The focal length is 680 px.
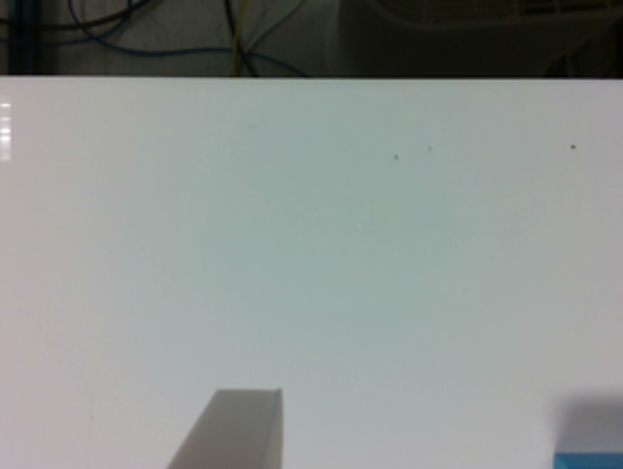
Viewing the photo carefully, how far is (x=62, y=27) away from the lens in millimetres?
1265

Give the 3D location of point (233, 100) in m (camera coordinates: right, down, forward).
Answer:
(-0.039, -0.066, 0.333)

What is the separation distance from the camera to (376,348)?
33.5 centimetres

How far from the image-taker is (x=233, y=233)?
1.095 ft

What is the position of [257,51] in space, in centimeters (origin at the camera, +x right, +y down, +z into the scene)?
(-10.1, -34.1, 126.2)

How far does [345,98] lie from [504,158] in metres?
0.08

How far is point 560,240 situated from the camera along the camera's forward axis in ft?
1.09

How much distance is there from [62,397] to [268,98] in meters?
0.18

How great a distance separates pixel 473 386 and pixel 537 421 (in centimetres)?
3.6

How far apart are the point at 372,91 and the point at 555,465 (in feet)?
0.67

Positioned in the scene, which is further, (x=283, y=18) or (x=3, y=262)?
(x=283, y=18)

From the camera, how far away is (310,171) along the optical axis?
13.10 inches

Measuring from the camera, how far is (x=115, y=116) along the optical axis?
33.3cm

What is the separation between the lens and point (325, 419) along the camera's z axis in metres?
0.34

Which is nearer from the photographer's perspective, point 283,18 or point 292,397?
point 292,397

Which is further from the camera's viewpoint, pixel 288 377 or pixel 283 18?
pixel 283 18

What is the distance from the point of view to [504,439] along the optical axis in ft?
1.10

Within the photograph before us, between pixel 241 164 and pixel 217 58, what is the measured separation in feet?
3.26

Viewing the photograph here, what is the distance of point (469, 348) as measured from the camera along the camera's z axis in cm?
33.5

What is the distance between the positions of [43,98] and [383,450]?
0.787ft

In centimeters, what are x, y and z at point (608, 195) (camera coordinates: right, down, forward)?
(14.5, -1.9, 33.2)
